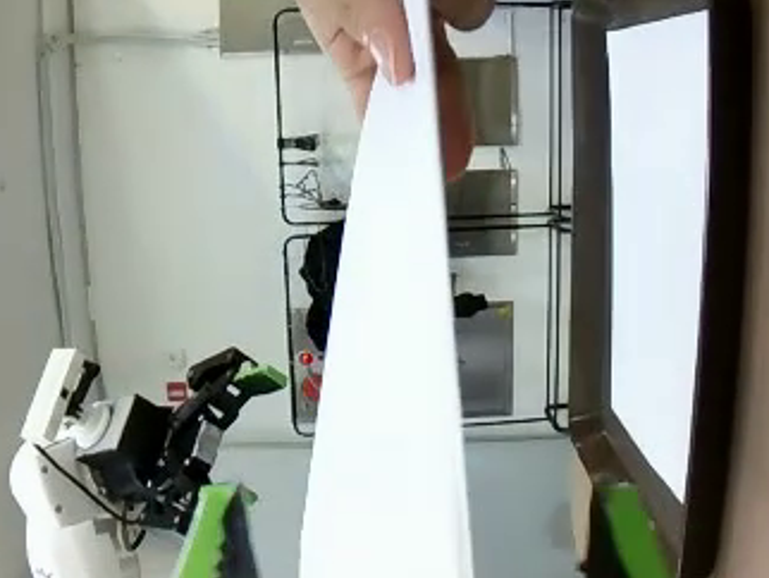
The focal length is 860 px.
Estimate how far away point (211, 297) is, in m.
4.430
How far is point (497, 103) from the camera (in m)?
4.230
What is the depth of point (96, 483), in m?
0.650
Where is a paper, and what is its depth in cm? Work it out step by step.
Pixel: (660, 63)
Edge pixels: (657, 22), (657, 471)
Size in pixels = 471 − 22 = 449 px
Actual size ≈ 29.9 cm
Depth = focal length × actual size / size in pixels = 860 × 29.9 / 449 = 57.3 cm
